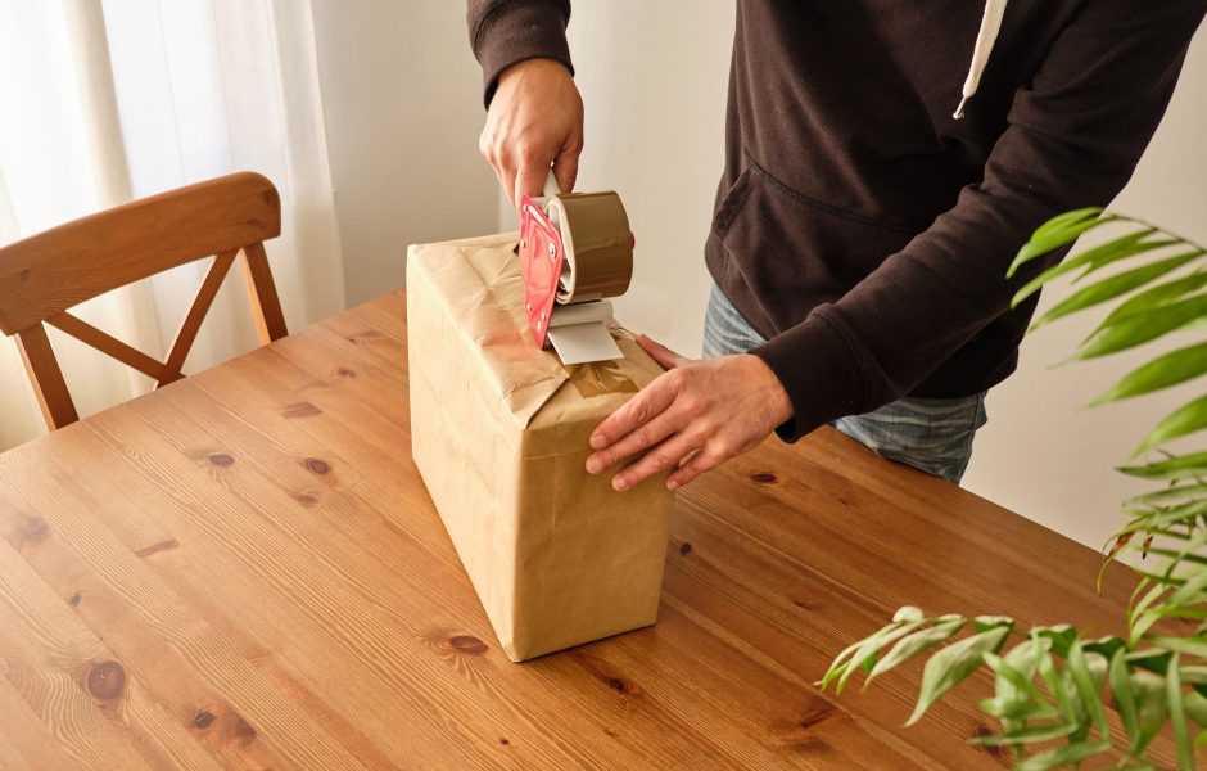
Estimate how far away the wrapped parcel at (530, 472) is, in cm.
86.0
